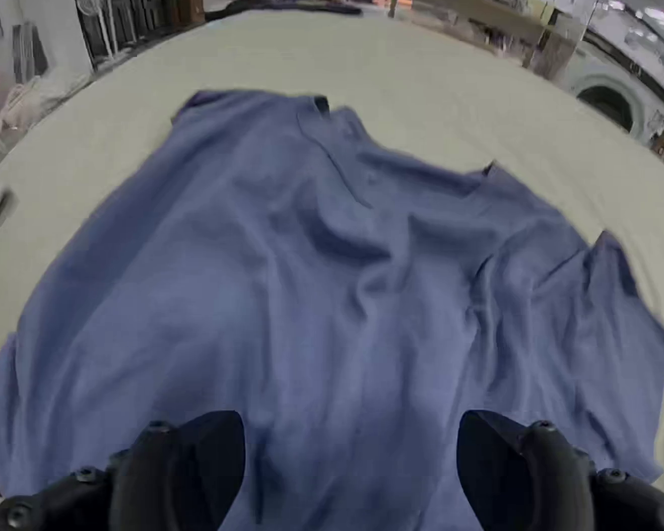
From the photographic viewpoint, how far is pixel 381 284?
15.4cm

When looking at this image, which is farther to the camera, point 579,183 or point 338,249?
point 579,183

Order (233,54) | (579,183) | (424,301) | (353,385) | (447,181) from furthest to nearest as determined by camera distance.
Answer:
(233,54)
(579,183)
(447,181)
(424,301)
(353,385)

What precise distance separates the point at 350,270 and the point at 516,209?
0.15 m

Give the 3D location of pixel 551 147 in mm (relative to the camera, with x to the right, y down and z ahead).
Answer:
(296, -167, 296)

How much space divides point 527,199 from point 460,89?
250mm

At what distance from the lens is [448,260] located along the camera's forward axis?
0.559 feet

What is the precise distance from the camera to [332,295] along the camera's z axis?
0.499 feet

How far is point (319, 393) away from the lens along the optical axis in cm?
12.6

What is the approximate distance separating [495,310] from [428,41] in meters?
0.67

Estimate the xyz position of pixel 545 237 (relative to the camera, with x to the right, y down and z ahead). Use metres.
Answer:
(0.168, -0.025, 0.185)

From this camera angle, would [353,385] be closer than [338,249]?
Yes

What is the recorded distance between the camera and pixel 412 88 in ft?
1.04

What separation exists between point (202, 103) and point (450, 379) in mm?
272

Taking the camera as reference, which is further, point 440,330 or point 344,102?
point 344,102

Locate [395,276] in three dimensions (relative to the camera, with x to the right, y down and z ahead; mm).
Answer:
(35, 6, 156)

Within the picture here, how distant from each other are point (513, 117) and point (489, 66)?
0.29 metres

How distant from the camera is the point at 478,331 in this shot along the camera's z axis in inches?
5.93

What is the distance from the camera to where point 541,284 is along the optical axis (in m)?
0.17

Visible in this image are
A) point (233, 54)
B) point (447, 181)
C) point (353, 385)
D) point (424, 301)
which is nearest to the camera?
point (353, 385)

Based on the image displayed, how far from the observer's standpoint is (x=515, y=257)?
172 millimetres

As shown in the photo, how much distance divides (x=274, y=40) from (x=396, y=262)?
1.570 feet

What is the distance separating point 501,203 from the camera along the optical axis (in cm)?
19.5
